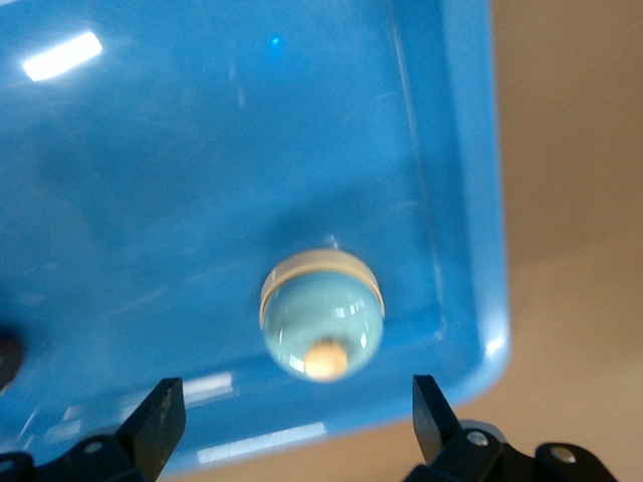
1. What's the z-distance of the blue bell at column 323, row 327 from the camera? In centimetres, please.
approx. 17.4 centimetres
2. What's the z-distance of point column 356, row 363 from the camera? In centimetres, please.
approx. 18.2 centimetres
3. What's the z-distance of point column 244, row 64 from the camera? In centimetres, please.
approx. 15.6 centimetres
